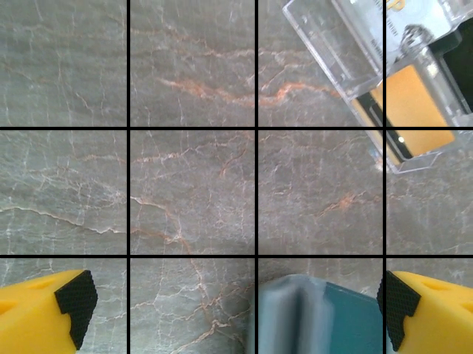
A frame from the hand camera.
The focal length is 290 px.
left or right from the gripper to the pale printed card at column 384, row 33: Right
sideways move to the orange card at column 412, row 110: Right 0.157 metres
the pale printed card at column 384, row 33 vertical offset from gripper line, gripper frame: Up 0.076 metres
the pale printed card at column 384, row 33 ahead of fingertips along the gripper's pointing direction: 0.202 metres
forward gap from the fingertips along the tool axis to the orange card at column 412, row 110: 0.192 metres
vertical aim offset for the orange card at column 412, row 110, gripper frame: Up 0.013 metres
